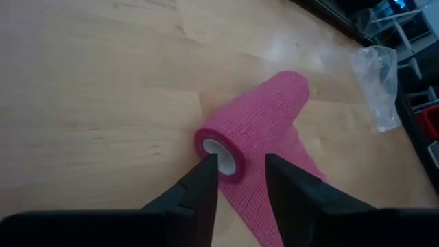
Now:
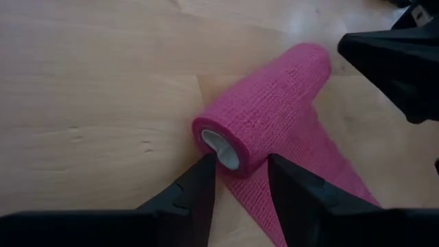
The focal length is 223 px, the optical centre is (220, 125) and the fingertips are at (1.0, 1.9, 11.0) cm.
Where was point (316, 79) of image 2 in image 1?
[297, 102]
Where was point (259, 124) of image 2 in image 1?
[253, 136]
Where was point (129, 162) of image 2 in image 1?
[140, 163]
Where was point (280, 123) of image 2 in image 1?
[269, 136]
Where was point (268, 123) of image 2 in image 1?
[260, 136]
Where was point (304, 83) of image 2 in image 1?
[288, 104]
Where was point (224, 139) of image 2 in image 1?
[224, 147]
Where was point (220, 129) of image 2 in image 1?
[222, 138]
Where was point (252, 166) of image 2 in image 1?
[246, 171]
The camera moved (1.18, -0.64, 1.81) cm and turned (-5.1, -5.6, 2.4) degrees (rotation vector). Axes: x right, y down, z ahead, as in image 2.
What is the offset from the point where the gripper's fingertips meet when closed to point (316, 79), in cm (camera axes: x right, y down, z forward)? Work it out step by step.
Same point in image 1: (297, 102)
Lens distortion: small
Corrected for the turn = (297, 102) rotated by (5.1, 5.6, -2.4) degrees = (322, 76)
Disparity in x = 322 - 316 = 6 px, too small to triangulate
Depth by eye ~ 14.3 cm
Right of the camera = (x - centre x) * depth / focal length = (316 - 220) * 14.3 / 223 = 6.2 cm
Down from the camera = (y - centre y) * depth / focal length = (79 - 125) * 14.3 / 223 = -2.9 cm
From the fingertips = (right, down, depth) - fingertips = (6.2, -2.9, 14.3) - (1.0, 1.9, 11.0) = (5.2, -4.8, 3.3) cm
Would the fingertips close on that exact spot? no
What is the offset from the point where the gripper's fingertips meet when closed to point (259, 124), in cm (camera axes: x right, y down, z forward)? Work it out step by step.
Same point in image 1: (253, 136)
Lens distortion: small, but there's too little parallax to triangulate reliably
Depth by eye ~ 10.4 cm
Right of the camera = (x - centre x) * depth / focal length = (259 - 220) * 10.4 / 223 = 1.8 cm
Down from the camera = (y - centre y) * depth / focal length = (124 - 125) * 10.4 / 223 = 0.0 cm
From the fingertips = (right, down, depth) - fingertips = (1.8, 0.0, 10.4) - (1.0, 1.9, 11.0) = (0.8, -1.9, -0.6) cm
Would the fingertips close on that exact spot? no
